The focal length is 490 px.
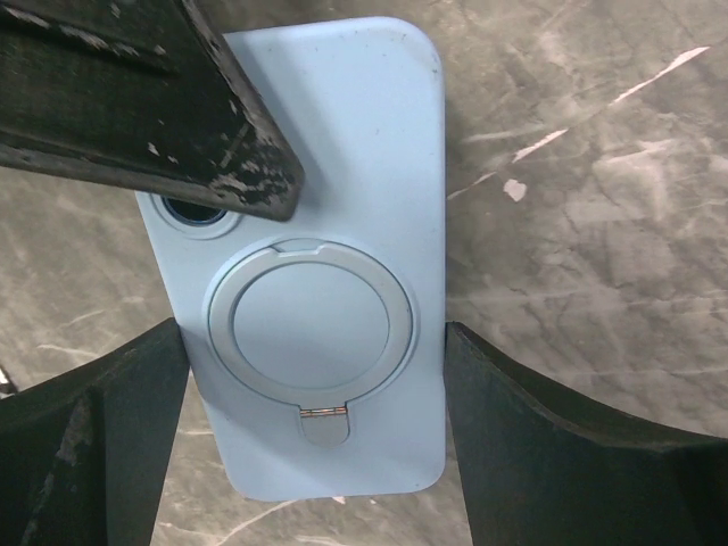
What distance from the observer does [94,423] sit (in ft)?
0.28

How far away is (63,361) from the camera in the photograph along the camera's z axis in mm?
230

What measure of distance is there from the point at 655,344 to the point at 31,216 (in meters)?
0.26

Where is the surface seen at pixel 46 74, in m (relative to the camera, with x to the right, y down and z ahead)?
(-0.057, -0.035, 0.084)

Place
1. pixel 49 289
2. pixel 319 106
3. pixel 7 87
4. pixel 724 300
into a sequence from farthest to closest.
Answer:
pixel 49 289
pixel 724 300
pixel 319 106
pixel 7 87

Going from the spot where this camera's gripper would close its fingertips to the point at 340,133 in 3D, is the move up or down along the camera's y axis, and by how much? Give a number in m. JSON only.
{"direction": "up", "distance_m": 0.049}

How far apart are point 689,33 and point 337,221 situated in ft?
0.37

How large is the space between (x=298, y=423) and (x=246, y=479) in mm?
31

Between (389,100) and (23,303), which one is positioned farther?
(23,303)

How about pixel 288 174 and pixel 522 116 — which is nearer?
pixel 288 174

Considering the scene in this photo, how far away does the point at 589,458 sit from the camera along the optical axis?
0.06m

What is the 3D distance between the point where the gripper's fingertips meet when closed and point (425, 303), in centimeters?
3.7

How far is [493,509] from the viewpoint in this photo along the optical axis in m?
0.10

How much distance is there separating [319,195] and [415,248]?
0.03 metres

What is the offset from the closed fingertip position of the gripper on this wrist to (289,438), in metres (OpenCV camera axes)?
(-0.008, 0.032, 0.000)

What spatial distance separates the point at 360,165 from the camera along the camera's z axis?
0.373 ft

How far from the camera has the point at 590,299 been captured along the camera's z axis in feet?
0.54

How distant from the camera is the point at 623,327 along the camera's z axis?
0.16m

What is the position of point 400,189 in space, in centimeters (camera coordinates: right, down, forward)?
(0.8, -2.0, 11.7)

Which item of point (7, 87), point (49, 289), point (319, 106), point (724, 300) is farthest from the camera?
point (49, 289)

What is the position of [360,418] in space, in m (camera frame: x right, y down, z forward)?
(-0.001, 0.043, 0.146)

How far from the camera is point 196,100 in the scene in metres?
0.09

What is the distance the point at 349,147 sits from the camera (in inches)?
4.39

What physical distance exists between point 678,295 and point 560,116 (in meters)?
0.07

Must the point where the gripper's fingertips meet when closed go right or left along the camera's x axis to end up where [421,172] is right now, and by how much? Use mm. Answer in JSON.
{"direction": "right", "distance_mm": 28}

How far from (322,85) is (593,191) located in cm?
9.6

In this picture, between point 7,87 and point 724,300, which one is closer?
point 7,87
